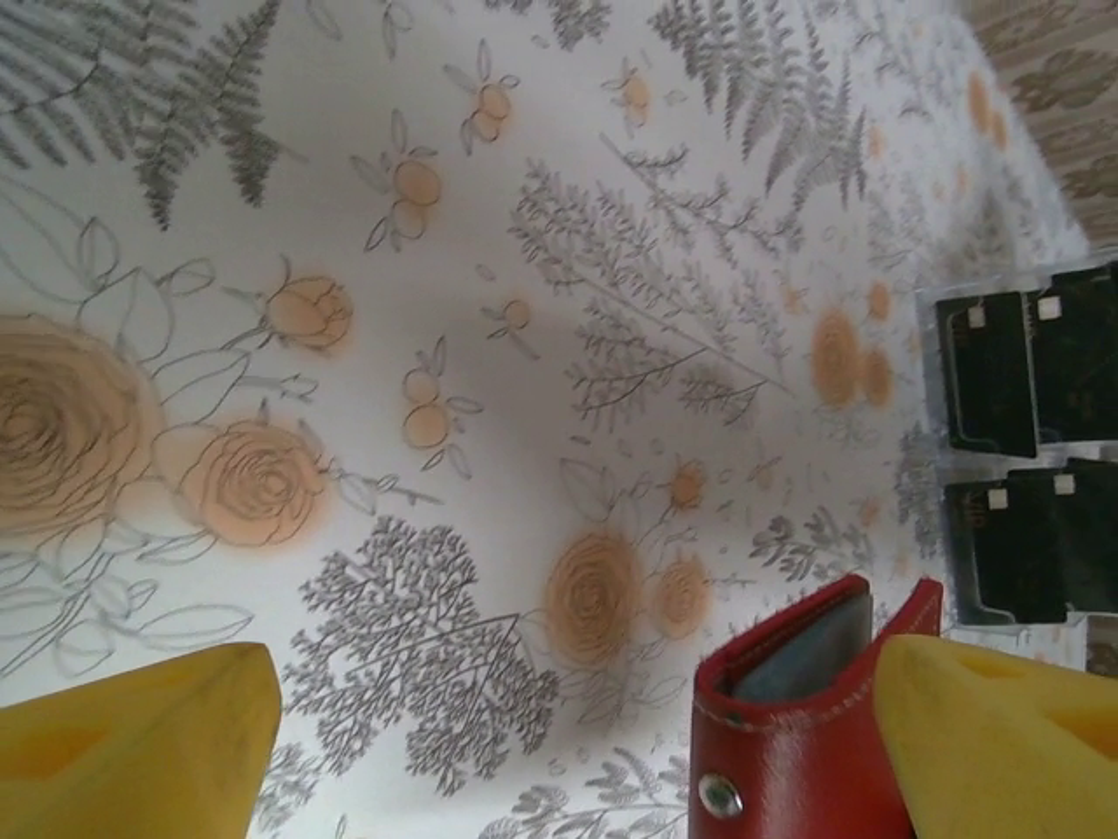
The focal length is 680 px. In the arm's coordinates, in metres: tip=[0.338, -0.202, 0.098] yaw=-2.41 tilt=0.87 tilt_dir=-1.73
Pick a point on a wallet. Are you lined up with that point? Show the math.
Wallet: at (790, 761)
Where the gripper would land, going straight down: (330, 589)
Offset right in the image: about 0.031 m
Offset up in the image: about -0.018 m
Image right, in the arm's axes = (cos(yaw), sin(yaw)) = (cos(-2.41), sin(-2.41)) = (-0.744, -0.668)
Image up, in the arm's axes = (-sin(yaw), cos(yaw)) = (0.668, -0.744)
Move = offset right * image right + offset up * image up = 0.031 * (-0.744, -0.668) + (-0.018) * (0.668, -0.744) = (-0.035, -0.007) m
Target = tip + move = (0.338, -0.202) + (-0.035, -0.007) = (0.303, -0.209) m
Distance to move = sqrt((-0.035)^2 + (-0.007)^2) = 0.036 m
Lined up (within 0.02 m)? 0.036 >= 0.02, so no
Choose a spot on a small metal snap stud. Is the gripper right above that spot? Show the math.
Small metal snap stud: at (720, 796)
Where the gripper would land, going straight down: (330, 589)
Offset right in the image: about 0.027 m
Offset up in the image: about -0.025 m
Image right, in the arm's axes = (cos(yaw), sin(yaw)) = (cos(-2.41), sin(-2.41)) = (-0.744, -0.668)
Image up, in the arm's axes = (-sin(yaw), cos(yaw)) = (0.668, -0.744)
Move = offset right * image right + offset up * image up = 0.027 * (-0.744, -0.668) + (-0.025) * (0.668, -0.744) = (-0.037, 0.001) m
Target = tip + move = (0.338, -0.202) + (-0.037, 0.001) = (0.301, -0.201) m
Distance to move = sqrt((-0.037)^2 + 0.001^2) = 0.037 m
Lined up (within 0.02 m)? 0.037 >= 0.02, so no
